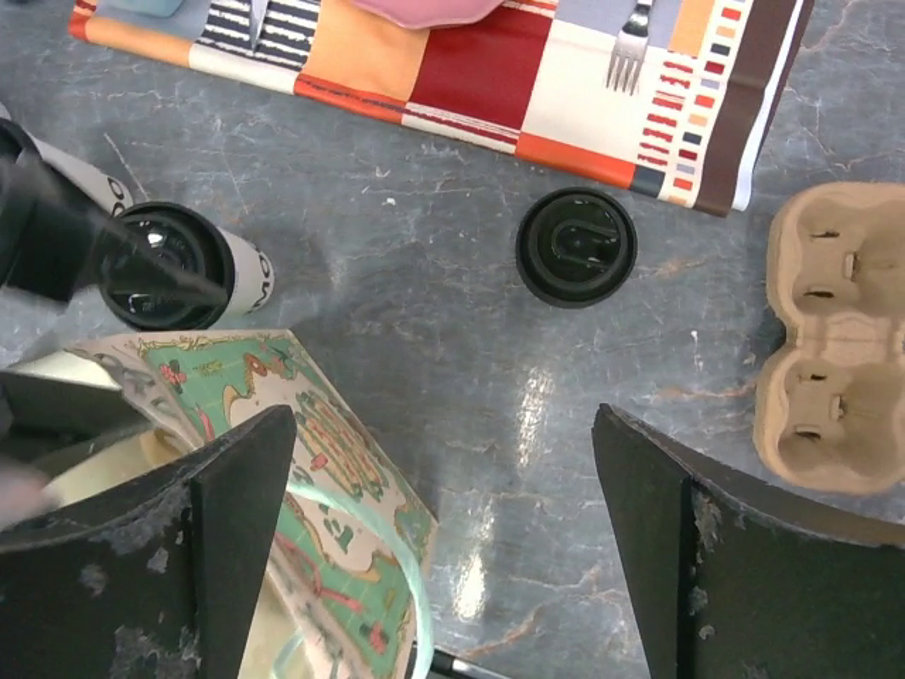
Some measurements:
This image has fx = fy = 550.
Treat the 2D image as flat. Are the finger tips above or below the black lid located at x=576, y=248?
below

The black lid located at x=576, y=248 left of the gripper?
no

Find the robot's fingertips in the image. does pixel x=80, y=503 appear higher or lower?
lower

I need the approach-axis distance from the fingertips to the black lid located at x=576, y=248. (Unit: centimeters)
approx. 23.1 cm

